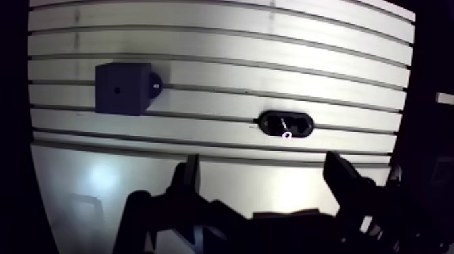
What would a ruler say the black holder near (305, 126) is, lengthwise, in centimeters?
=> Best guess, 11.1 cm.
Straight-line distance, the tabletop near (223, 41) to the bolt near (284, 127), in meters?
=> My estimate is 0.178 m.
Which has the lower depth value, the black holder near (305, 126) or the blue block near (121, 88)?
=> I'd say the blue block.
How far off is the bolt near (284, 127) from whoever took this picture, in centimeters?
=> That's 43.3 cm.
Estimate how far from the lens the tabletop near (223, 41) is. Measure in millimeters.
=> It's roughly 415 mm from the lens.
